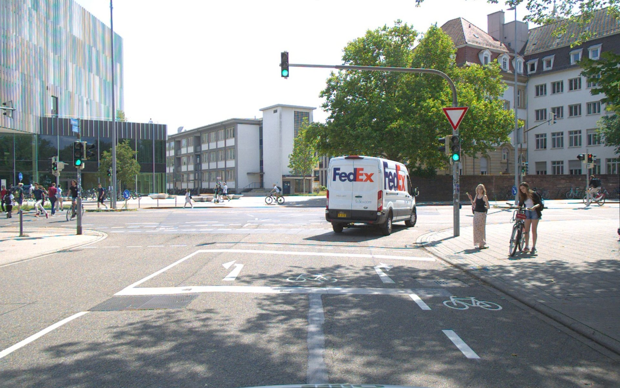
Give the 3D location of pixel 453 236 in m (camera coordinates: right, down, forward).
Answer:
(4.45, 1.41, 16.81)

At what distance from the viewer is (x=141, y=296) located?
24.9 feet

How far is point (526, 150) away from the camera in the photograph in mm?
70348

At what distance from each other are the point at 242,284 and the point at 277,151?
7051 centimetres

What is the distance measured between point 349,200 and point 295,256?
17.4 feet

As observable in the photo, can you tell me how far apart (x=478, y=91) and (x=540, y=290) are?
44.8m

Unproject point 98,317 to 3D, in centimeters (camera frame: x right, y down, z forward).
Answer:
(-260, 145, 627)

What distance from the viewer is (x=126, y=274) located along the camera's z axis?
9.71 m

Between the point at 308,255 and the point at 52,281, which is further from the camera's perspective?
the point at 308,255

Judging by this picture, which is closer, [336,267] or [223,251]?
[336,267]

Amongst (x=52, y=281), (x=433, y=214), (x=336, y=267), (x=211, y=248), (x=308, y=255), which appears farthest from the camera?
(x=433, y=214)

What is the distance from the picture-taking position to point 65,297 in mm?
7616

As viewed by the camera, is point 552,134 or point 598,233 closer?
point 598,233

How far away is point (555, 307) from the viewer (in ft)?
22.5

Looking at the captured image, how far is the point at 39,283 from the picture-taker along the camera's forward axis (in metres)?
8.96

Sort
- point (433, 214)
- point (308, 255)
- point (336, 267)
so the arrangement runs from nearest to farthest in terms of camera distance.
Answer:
point (336, 267) → point (308, 255) → point (433, 214)

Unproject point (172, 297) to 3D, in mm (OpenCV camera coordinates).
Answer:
(-2018, 1447, 7408)

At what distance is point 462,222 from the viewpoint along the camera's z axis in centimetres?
2265

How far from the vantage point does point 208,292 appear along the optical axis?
25.2ft

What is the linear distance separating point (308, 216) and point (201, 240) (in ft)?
36.5

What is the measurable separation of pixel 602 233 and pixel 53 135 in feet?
225

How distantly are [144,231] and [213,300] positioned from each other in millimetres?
13371

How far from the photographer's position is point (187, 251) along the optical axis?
1328 cm
